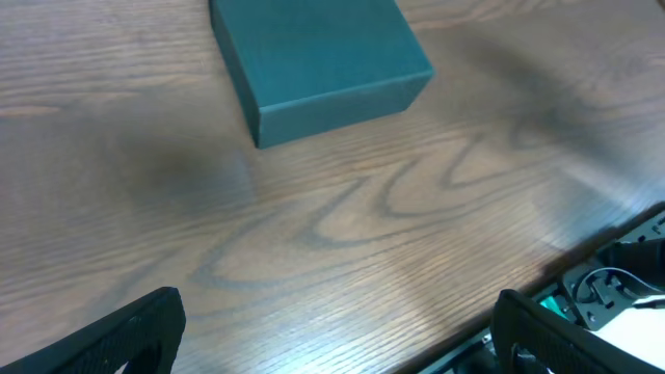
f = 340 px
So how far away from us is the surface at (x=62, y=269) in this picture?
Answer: 30.5 cm.
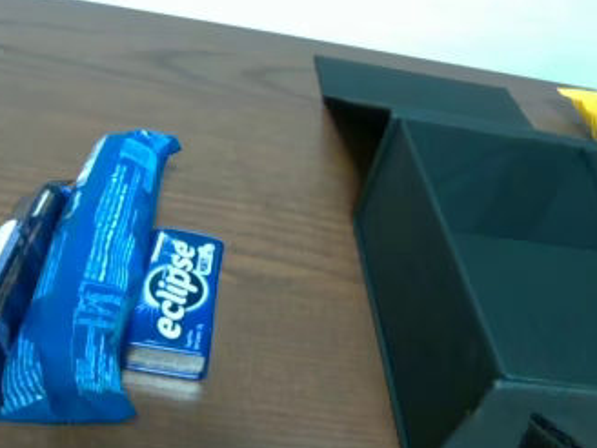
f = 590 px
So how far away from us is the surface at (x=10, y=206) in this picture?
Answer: 32.9 cm.
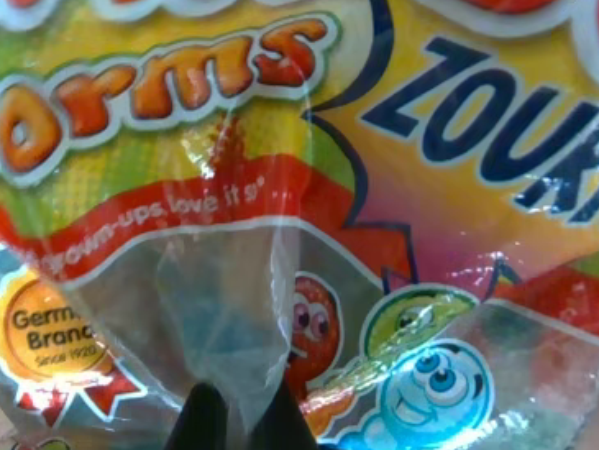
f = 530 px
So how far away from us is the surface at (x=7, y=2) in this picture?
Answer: 7.8 cm.
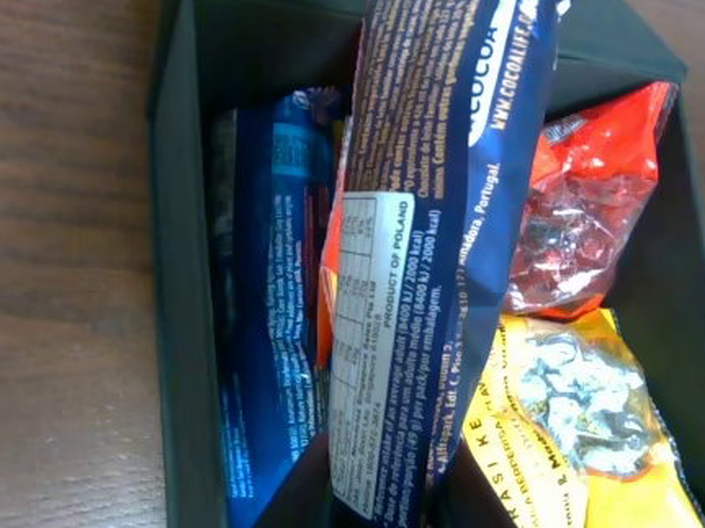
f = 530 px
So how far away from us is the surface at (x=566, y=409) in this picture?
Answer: 18.4 cm.
